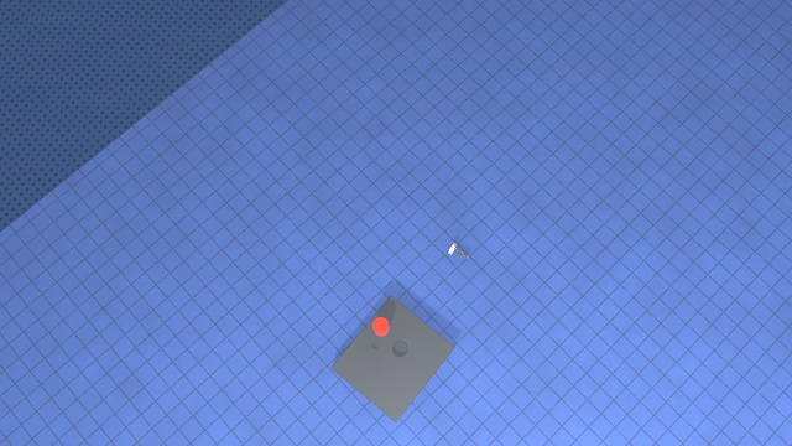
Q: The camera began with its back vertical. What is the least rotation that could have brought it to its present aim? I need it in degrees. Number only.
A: 74
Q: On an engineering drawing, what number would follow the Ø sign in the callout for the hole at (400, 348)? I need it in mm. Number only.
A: 17
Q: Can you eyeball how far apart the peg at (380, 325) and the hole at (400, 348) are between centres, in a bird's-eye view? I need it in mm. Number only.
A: 30
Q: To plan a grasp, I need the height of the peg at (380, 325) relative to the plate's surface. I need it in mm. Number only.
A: 26
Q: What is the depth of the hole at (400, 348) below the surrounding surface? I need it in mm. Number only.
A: 7
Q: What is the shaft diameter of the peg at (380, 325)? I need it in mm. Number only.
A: 17
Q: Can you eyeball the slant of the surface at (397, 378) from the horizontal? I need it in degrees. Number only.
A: 0
